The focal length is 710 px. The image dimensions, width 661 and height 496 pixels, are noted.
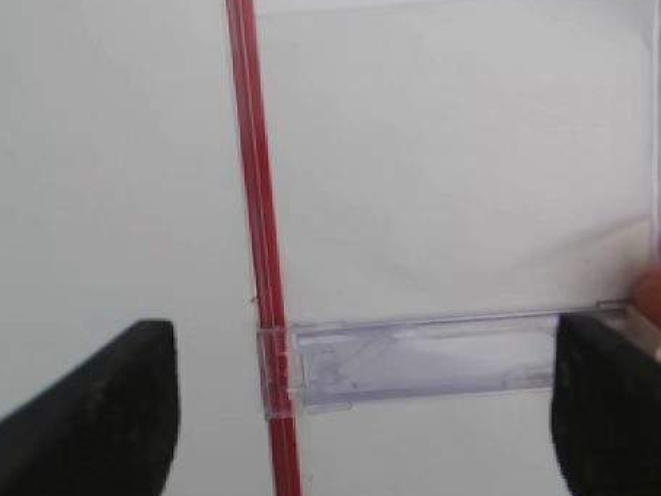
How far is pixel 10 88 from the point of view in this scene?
28.0cm

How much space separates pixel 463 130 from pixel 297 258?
0.085m

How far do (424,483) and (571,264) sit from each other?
115 millimetres

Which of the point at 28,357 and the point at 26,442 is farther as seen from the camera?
the point at 28,357

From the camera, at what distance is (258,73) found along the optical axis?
0.275 metres

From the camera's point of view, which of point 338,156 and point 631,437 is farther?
point 338,156

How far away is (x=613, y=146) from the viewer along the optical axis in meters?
0.276

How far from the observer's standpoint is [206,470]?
0.320 metres

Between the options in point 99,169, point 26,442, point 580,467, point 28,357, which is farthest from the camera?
point 28,357

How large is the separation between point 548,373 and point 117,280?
0.603ft

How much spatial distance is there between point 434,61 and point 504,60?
0.027 meters

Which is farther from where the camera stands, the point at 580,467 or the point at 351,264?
the point at 351,264

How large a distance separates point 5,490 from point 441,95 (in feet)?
0.756

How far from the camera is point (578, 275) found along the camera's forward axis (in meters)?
0.291

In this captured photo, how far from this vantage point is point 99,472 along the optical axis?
0.093 metres

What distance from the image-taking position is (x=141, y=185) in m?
0.289

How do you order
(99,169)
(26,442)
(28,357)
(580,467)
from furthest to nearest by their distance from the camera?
(28,357) → (99,169) → (580,467) → (26,442)

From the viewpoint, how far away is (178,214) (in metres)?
0.291

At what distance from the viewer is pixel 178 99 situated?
0.279m

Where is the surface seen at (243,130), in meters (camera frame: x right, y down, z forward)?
(-0.034, -0.047, 0.281)

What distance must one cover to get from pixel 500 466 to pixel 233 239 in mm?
151

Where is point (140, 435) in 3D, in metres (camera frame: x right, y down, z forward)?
(-0.027, 0.027, 0.107)

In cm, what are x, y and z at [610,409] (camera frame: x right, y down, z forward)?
(3.8, 2.2, 9.7)
